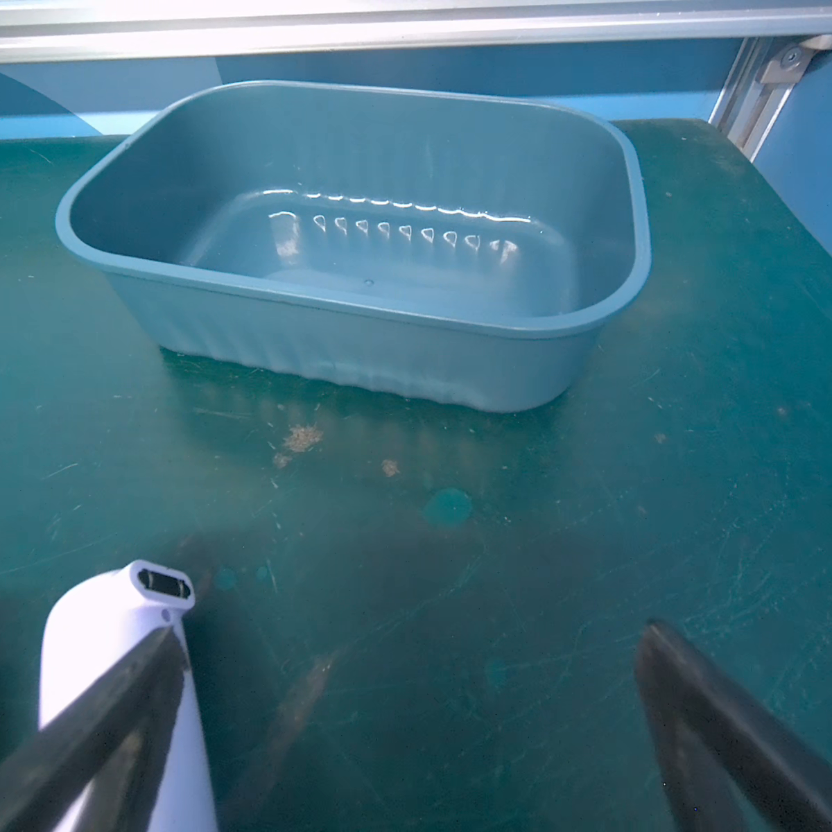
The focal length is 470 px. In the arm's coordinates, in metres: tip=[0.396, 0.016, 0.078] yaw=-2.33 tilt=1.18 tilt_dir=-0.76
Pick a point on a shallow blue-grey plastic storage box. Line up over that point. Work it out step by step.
Shallow blue-grey plastic storage box: at (396, 240)
Spot straight below the gripper: (410, 731)
Error right in the image ≈ -0.004 m
Error up in the image ≈ 0.242 m
Image right, in the arm's axes = (cos(yaw), sin(yaw)) = (cos(-2.33), sin(-2.33)) = (-0.688, -0.725)
Image up, in the arm's axes = (-sin(yaw), cos(yaw)) = (0.725, -0.688)
Move = error right · image right + error up · image up = -0.004 · (-0.688, -0.725) + 0.242 · (0.725, -0.688) = (0.178, -0.164) m
New position = tip + move = (0.396, 0.016) + (0.178, -0.164) = (0.574, -0.148) m
Length of the move = √(0.178² + (-0.164)²) = 0.242 m
Already lined up (within 0.02 m)? 0.242 ≥ 0.02, so no
